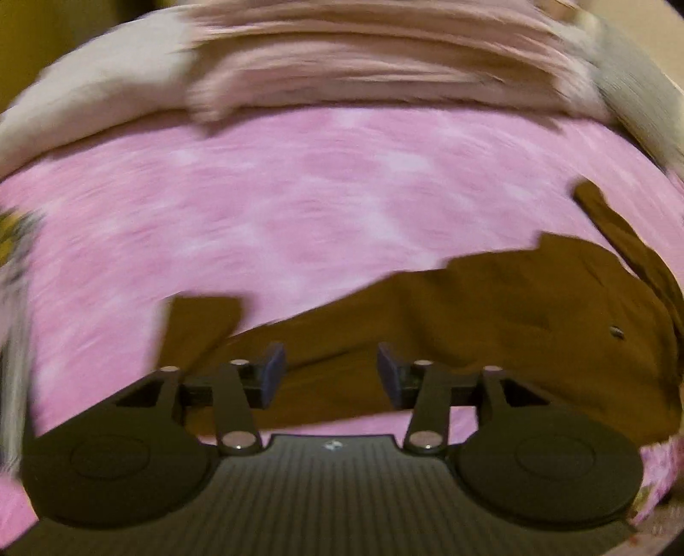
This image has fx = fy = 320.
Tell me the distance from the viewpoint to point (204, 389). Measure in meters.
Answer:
0.085 meters.
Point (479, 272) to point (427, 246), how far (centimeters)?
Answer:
7.0 centimeters.
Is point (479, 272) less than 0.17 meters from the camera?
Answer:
No.
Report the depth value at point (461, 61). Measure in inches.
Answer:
16.6 inches.
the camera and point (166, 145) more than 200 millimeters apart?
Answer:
Yes.
